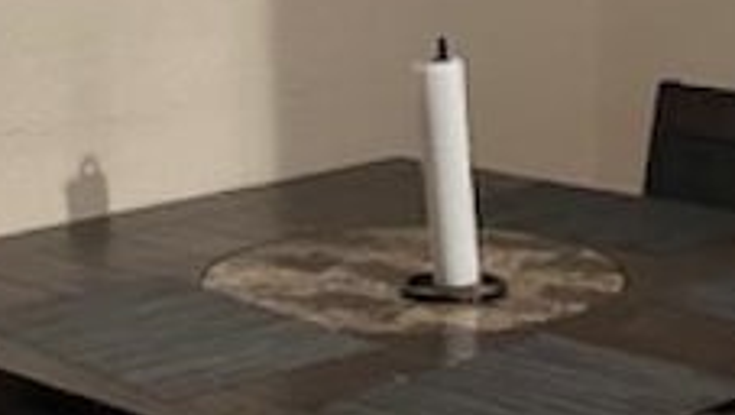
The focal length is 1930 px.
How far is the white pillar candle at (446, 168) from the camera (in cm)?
210.9
